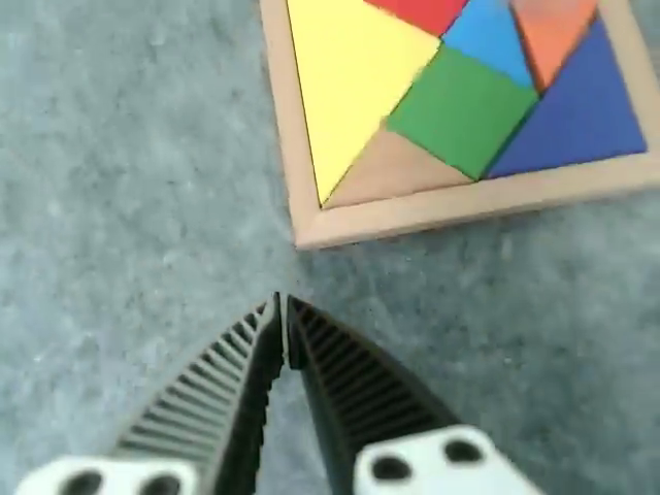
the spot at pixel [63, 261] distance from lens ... 0.167 metres
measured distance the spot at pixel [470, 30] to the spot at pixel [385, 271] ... 0.086 metres
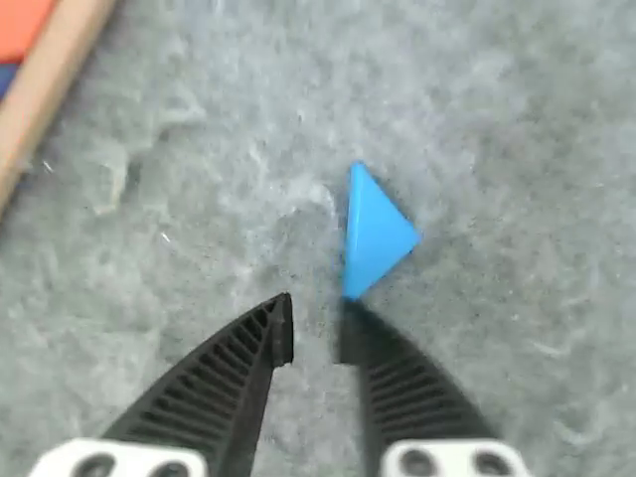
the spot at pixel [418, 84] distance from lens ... 0.155 metres
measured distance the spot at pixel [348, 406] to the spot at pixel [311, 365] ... 0.021 metres
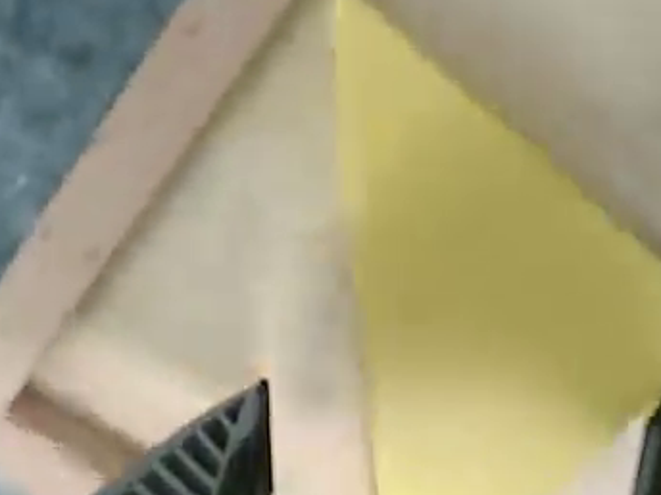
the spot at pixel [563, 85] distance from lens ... 0.107 metres
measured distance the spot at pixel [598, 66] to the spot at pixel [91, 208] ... 0.065 metres
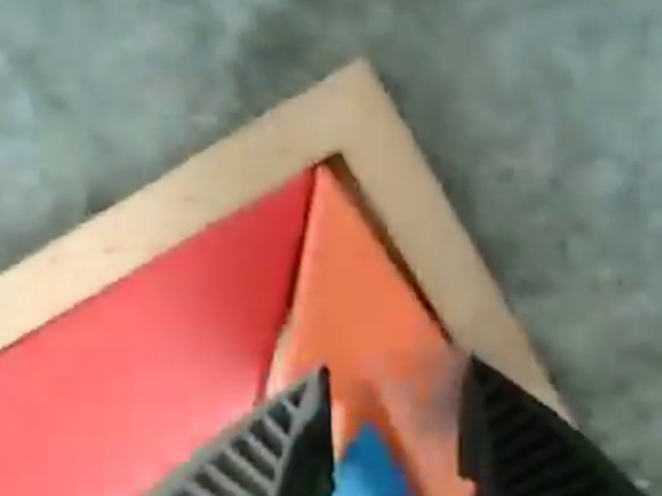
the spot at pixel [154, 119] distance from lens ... 0.124 metres
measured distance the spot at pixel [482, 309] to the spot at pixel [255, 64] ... 0.049 metres
